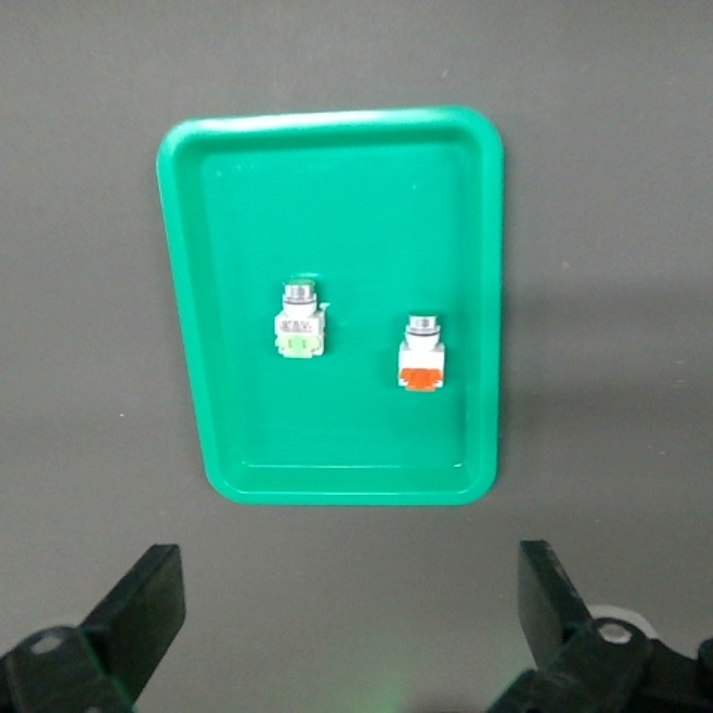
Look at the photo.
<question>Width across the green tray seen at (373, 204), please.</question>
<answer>26.2cm</answer>
